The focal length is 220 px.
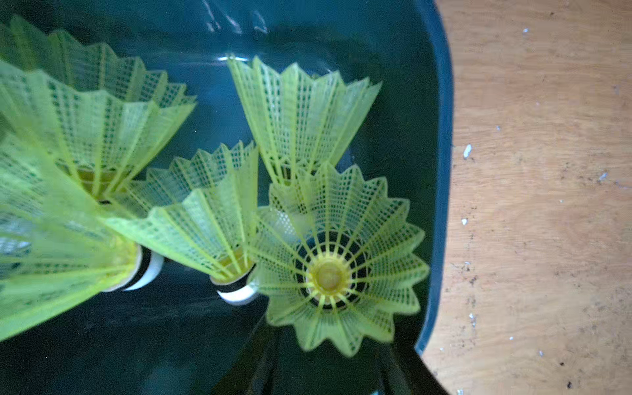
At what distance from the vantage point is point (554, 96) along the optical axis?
14.4 centimetres

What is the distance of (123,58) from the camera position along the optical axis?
10.1 centimetres

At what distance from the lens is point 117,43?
0.100 meters

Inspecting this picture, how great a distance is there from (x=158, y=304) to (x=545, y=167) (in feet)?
0.864

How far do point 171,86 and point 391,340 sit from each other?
0.454 ft

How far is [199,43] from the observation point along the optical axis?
10.5 cm

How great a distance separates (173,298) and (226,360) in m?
0.051

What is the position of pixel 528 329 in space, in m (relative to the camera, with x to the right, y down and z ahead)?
(0.167, 0.099, 0.175)

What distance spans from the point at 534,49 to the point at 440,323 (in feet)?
0.593

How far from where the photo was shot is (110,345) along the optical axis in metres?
0.119

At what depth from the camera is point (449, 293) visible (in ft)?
0.527

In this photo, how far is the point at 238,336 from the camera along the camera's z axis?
4.63 inches

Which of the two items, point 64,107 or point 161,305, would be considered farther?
point 161,305

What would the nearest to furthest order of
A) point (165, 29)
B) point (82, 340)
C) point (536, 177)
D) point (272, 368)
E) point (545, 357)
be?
1. point (272, 368)
2. point (165, 29)
3. point (82, 340)
4. point (536, 177)
5. point (545, 357)

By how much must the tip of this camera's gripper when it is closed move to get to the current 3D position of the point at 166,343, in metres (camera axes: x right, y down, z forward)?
(-0.081, 0.022, 0.021)

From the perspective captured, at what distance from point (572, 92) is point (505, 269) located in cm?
11.9

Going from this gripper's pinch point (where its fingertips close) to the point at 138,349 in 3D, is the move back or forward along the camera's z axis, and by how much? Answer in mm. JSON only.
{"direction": "forward", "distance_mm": 20}

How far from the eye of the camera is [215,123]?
4.59 inches

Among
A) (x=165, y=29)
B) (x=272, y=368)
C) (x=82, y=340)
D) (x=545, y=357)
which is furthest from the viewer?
(x=545, y=357)

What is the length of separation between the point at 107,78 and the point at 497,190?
0.751 feet

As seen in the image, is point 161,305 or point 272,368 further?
point 161,305

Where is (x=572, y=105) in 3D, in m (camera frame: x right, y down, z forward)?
(0.170, -0.056, 0.146)

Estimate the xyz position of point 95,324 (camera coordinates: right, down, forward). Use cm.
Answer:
(-12.8, 6.9, 12.8)

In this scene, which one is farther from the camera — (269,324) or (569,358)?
(569,358)

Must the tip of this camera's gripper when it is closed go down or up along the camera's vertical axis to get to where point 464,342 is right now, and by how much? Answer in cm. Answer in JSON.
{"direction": "down", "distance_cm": 5.4}

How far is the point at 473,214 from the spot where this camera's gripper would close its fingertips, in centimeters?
12.7

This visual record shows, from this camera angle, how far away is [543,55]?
138 mm
